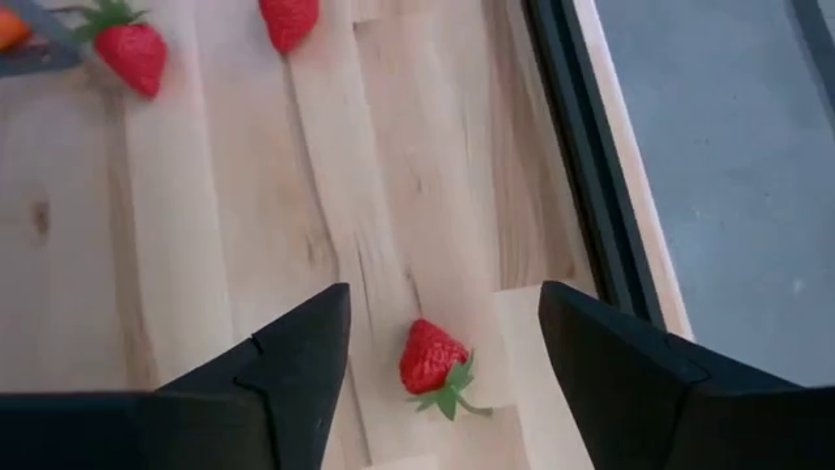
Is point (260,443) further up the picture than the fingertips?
No.
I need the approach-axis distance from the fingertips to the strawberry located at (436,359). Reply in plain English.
Along where the gripper points, the separation between its tips and the strawberry located at (436,359) is 5.8 cm.
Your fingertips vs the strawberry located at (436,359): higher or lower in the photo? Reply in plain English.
The fingertips are higher in the photo.
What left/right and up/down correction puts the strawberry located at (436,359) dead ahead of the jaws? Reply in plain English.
The sideways and vertical offset from the gripper's axis to the strawberry located at (436,359) is 0.2 cm to the left and 6.0 cm down.
